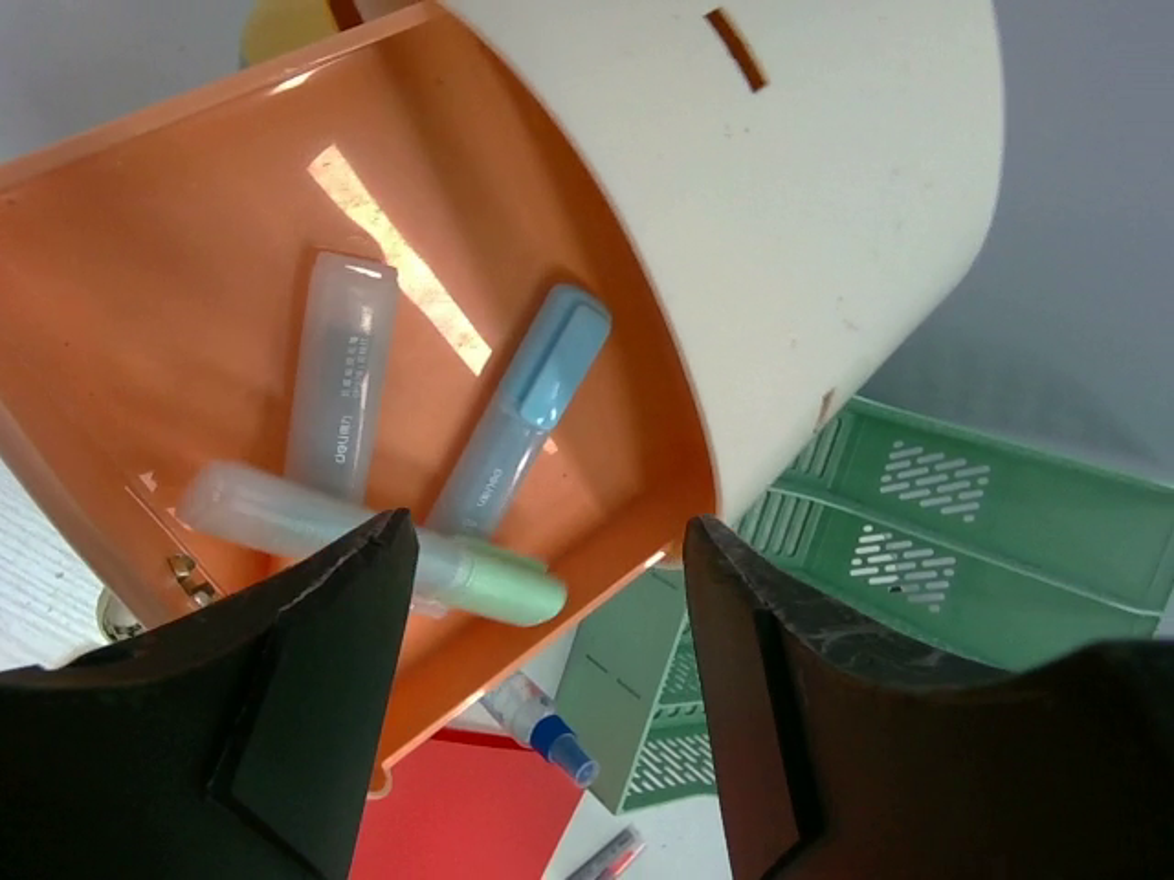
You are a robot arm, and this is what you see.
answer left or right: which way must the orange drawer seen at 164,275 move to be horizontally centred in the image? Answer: right
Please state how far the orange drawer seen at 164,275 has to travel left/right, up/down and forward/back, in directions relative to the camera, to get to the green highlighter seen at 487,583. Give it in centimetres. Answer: 7.2 right, 8.1 down, 4.3 forward
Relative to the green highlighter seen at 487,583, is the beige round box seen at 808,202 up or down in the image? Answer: up
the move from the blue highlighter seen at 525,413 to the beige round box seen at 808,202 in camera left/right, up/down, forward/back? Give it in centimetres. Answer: 7.9 right, 5.6 up, 3.3 back
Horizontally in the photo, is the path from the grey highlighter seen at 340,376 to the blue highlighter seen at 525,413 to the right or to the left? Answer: right
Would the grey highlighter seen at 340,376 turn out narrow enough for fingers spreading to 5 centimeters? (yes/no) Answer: Yes.
